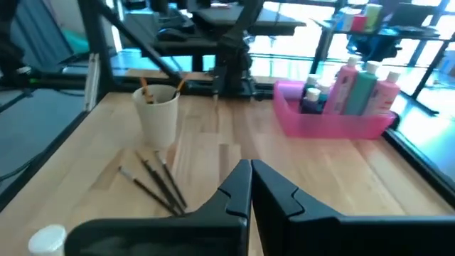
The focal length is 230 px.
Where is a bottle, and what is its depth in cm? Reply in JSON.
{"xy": [367, 78], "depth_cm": 52.1}
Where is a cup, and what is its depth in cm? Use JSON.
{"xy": [158, 113], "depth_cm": 41.2}
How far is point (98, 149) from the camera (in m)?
0.45
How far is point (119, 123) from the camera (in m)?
0.53
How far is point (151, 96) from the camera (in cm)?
39.1
